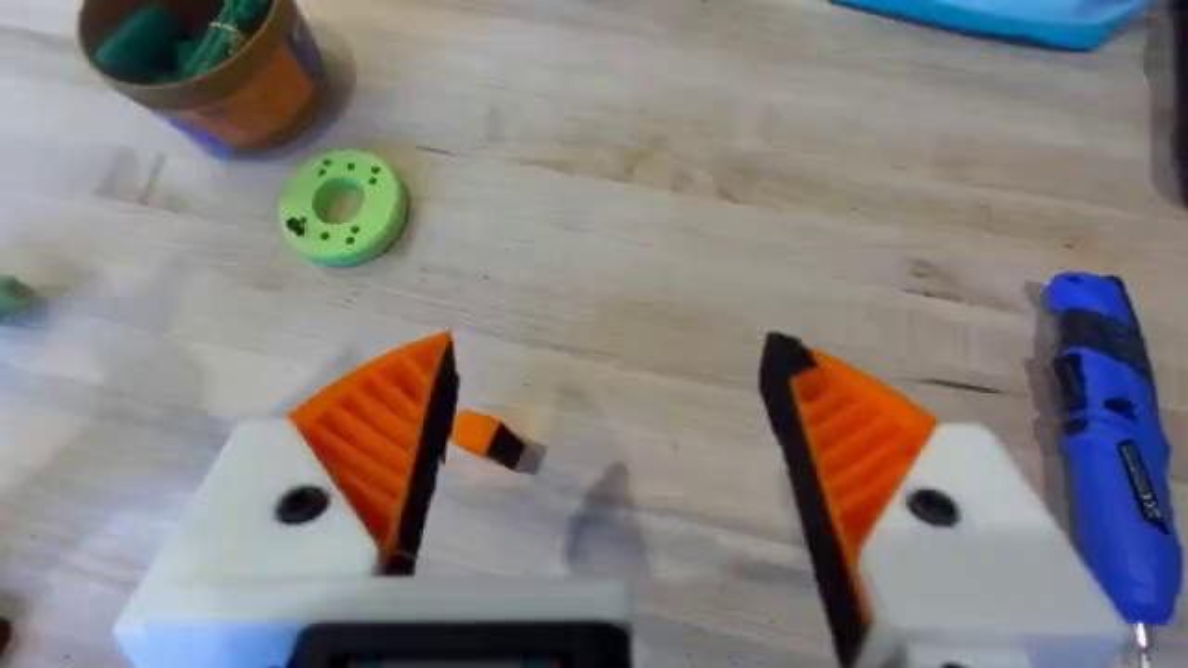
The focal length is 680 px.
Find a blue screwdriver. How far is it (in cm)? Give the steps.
Location: (1110, 446)
Opposite edges: (1079, 273), (1143, 624)
Apparent size = √((1143 - 1079)² + (624 - 273)²) = 357 px
True size ≈ 20.1 cm
Depth = focal length · true size / apparent size = 680 · 20.1 / 357 = 38.3 cm
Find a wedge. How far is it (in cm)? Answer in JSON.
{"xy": [487, 440], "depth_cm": 36.5}
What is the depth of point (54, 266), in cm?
50.6
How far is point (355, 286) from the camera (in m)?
0.486
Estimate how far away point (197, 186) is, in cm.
52.2
